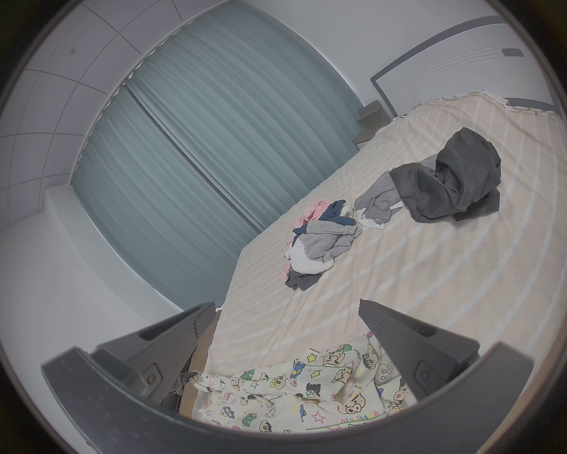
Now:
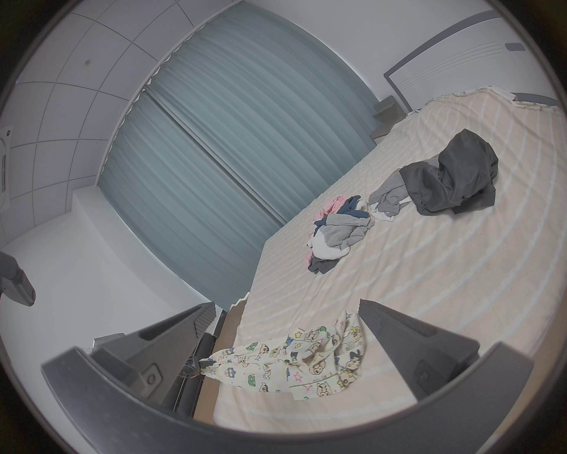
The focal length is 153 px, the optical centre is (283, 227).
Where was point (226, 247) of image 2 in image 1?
[201, 255]
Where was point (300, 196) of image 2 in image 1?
[279, 201]
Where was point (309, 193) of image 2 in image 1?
[289, 198]
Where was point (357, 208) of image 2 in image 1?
[342, 214]
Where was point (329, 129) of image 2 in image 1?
[311, 132]
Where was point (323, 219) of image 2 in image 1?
[303, 227]
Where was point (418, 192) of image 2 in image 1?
[412, 196]
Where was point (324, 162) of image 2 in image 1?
[305, 166]
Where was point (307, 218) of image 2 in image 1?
[286, 225]
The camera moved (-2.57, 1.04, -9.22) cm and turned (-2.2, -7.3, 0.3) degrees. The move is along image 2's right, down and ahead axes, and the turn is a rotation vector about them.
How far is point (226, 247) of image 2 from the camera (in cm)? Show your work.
Match in image 1: (201, 255)
Lens distortion: too large to triangulate
Depth ≈ 175.3 cm
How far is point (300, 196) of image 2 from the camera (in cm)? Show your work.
Match in image 1: (279, 201)
Lens distortion: small
Corrected for the turn = (279, 201) rotated by (2.2, 7.3, -0.3) degrees = (298, 195)
Disparity in x = 298 − 300 = -2 px, too small to triangulate
Depth ≈ 154.6 cm
